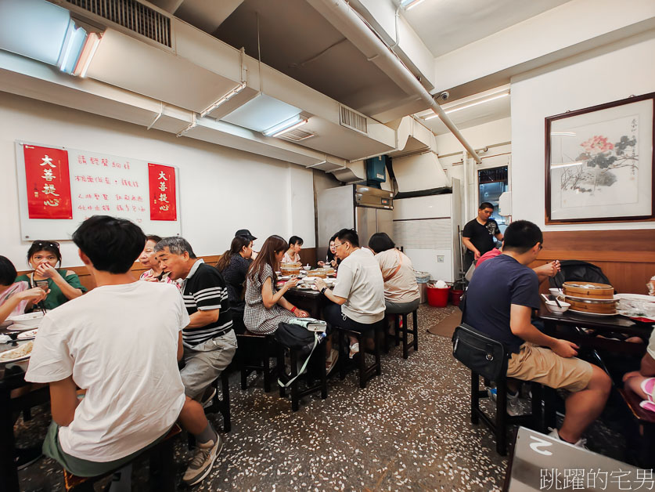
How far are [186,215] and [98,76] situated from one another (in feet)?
6.05

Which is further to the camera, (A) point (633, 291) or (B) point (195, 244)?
(B) point (195, 244)

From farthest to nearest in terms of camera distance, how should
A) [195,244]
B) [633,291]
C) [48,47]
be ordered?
[195,244], [633,291], [48,47]

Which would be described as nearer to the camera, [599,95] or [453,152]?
[599,95]

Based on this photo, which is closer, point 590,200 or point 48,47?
point 48,47

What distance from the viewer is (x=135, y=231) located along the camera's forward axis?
1111mm

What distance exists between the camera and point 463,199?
587 centimetres

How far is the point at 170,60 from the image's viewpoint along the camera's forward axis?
211cm

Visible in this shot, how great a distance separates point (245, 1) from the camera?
2350mm

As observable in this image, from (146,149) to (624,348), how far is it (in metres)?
4.93

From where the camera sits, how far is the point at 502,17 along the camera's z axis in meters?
2.77

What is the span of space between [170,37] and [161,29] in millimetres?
67

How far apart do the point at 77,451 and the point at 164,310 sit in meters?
0.57

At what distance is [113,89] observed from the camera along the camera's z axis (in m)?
2.47

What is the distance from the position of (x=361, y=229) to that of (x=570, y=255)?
3020mm

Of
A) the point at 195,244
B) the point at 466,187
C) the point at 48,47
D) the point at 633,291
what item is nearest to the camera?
the point at 48,47

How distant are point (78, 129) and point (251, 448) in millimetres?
3644

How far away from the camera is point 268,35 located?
279 cm

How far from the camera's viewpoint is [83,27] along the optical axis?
174 centimetres

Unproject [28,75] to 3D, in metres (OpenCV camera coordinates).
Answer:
(-2.36, -1.34, 2.05)

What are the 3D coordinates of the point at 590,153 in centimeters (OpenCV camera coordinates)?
(265, -93, 262)

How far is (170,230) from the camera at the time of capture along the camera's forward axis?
141 inches

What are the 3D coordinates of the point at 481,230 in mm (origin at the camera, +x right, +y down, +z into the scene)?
(2493, -247, 4203)
